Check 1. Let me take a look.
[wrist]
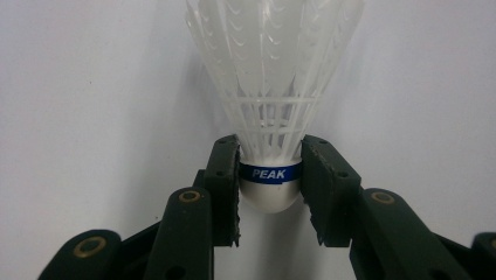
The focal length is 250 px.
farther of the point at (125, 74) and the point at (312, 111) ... point at (125, 74)
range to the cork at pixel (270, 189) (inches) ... 3.4
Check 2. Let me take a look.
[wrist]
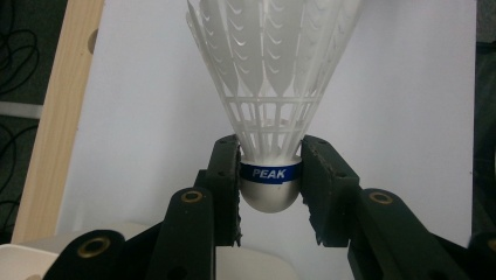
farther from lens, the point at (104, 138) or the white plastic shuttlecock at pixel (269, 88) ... point at (104, 138)
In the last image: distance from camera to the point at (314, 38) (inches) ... 2.6
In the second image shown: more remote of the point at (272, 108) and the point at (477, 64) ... point at (477, 64)
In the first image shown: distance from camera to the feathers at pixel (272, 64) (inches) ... 2.8
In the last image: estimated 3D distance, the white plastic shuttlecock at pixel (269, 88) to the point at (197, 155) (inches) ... 10.9
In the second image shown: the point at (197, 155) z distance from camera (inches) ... 13.3
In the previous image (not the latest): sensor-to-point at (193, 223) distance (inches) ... 2.3
